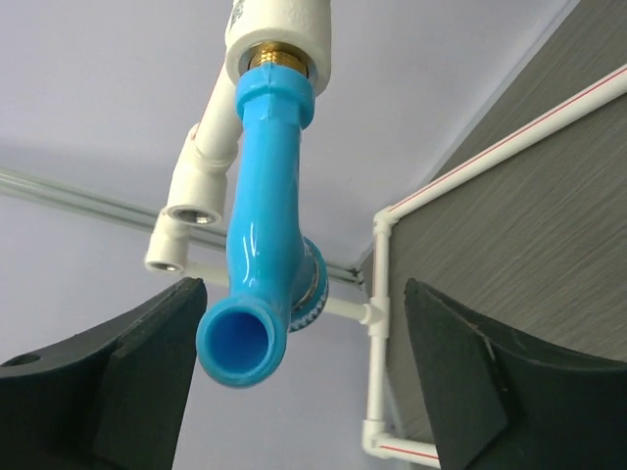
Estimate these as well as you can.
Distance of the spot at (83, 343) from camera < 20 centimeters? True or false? true
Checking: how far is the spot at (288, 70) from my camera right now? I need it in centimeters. approximately 13 centimeters
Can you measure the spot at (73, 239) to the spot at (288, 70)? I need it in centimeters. approximately 60 centimeters
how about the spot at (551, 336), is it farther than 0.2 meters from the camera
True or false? true
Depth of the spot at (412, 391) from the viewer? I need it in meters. approximately 0.55 meters
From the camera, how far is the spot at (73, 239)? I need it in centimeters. approximately 59 centimeters
